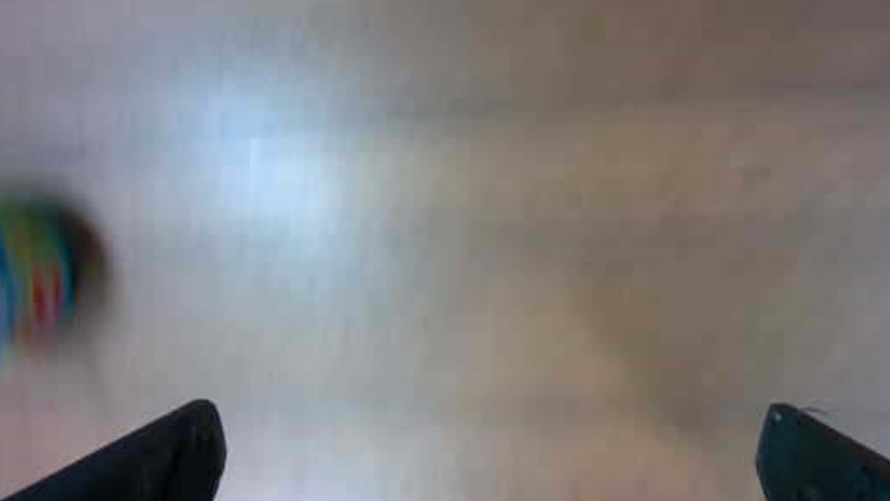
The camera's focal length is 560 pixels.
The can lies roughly 210 mm from the fingertips.
